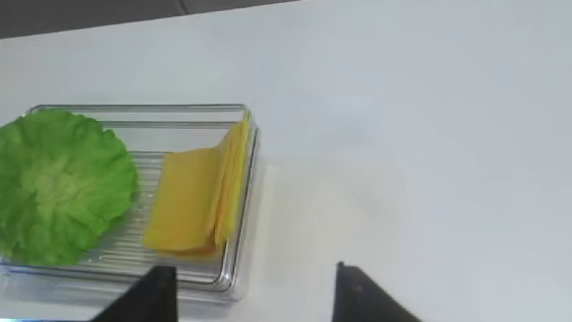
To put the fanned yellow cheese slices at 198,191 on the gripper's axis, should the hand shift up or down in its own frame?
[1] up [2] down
[2]
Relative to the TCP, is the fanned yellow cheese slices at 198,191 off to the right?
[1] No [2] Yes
[1]
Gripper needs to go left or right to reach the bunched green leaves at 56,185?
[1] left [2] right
[1]
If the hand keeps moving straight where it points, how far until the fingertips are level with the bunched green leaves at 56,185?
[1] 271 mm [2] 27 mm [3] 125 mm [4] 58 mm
[1]
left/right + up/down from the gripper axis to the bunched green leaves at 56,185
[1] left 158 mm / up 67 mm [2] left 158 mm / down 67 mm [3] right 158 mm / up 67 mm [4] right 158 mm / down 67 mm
[2]
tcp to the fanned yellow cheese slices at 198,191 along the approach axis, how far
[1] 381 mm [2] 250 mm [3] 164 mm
[2]
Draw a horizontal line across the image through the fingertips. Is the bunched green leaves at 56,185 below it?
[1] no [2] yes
[1]
